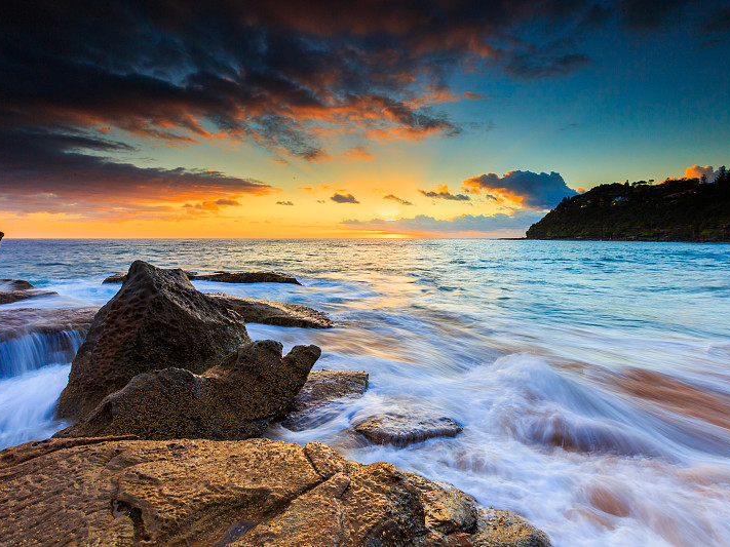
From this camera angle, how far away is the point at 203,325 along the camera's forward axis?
4088 mm

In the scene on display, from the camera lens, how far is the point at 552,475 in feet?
9.60

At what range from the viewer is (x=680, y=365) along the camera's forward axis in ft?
19.5

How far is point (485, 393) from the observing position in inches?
189

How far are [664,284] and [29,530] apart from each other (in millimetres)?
20779

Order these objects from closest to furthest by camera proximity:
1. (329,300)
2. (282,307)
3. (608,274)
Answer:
(282,307) < (329,300) < (608,274)

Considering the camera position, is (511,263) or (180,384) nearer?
(180,384)

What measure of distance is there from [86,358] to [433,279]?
17.1 meters

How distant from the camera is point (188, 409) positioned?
9.18 ft

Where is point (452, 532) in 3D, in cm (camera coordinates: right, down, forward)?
(44, 130, 177)

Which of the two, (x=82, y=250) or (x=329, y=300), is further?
(x=82, y=250)

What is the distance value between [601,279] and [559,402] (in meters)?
17.3

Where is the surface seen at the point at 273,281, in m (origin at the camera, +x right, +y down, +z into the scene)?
(-3.84, 0.36, 14.86)

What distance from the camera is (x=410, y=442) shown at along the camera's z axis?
314 cm

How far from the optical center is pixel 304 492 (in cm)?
173

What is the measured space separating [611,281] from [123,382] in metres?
20.5

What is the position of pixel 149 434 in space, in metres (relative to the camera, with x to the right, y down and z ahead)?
(-1.56, 1.17, 2.56)

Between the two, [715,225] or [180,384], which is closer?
[180,384]

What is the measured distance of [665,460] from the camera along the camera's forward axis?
335cm

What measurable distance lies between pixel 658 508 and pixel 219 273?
1559 centimetres

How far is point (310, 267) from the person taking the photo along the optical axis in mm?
25600

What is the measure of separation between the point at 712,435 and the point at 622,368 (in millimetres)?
1961

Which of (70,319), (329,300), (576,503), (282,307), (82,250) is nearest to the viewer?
(576,503)
